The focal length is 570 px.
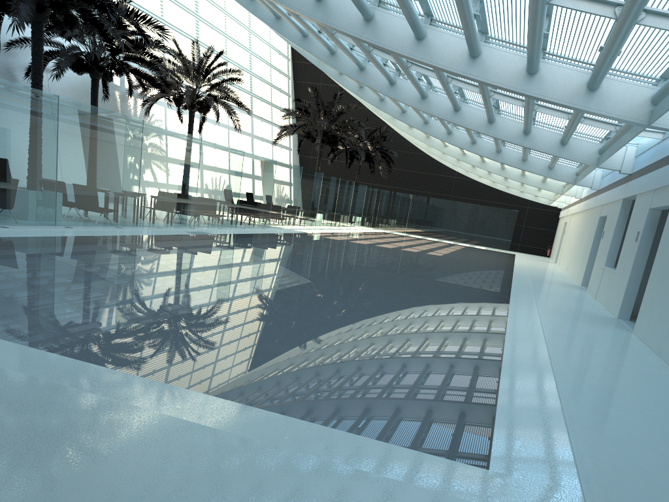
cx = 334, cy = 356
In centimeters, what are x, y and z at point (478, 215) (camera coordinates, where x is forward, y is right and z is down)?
(3770, 953, -937)

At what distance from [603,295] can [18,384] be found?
45.4 feet

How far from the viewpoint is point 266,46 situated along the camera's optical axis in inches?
1435

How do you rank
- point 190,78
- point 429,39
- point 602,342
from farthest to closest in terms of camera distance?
point 190,78, point 429,39, point 602,342

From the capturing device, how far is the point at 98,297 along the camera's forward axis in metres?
6.64

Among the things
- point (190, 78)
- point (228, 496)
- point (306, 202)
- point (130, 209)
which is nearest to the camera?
point (228, 496)

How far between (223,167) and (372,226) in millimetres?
21746

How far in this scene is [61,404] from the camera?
3.51m

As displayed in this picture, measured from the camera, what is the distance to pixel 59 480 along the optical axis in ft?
8.81

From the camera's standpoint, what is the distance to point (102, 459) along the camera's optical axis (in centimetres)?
294

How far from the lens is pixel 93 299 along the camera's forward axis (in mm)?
6500

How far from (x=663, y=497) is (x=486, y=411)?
4.98 ft

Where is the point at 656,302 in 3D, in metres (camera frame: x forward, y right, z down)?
(9.20, 5.20, -0.87)

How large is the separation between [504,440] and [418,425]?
64 centimetres

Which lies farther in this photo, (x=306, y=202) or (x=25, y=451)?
(x=306, y=202)

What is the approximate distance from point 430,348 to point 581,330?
4.16 metres

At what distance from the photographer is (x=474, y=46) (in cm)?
868

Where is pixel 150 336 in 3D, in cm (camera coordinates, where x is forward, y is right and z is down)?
(542, -175, -20)

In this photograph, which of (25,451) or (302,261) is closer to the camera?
(25,451)

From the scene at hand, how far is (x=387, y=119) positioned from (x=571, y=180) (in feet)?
34.9

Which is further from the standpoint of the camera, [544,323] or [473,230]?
[473,230]

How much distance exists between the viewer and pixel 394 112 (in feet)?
70.1

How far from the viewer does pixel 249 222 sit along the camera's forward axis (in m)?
21.3
